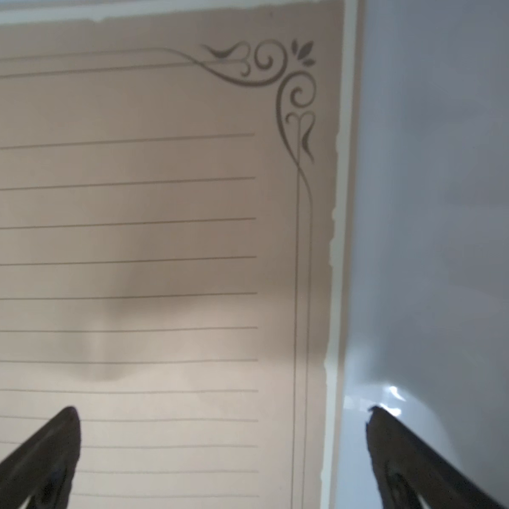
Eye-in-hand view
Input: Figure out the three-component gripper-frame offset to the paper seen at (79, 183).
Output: Left by 47 millimetres, up by 66 millimetres and forward by 31 millimetres
